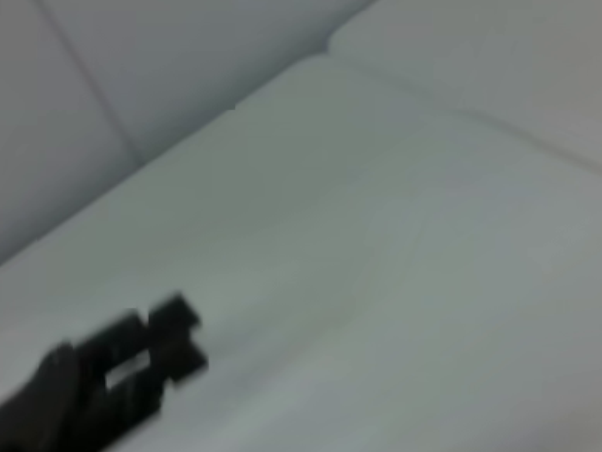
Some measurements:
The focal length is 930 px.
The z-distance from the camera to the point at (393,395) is 52.0 cm.
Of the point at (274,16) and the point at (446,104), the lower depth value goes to the point at (446,104).
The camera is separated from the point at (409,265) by 59.8 cm.
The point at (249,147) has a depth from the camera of 78.4 cm.
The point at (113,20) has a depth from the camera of 78.6 cm.
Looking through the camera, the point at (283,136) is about 77.6 cm away.
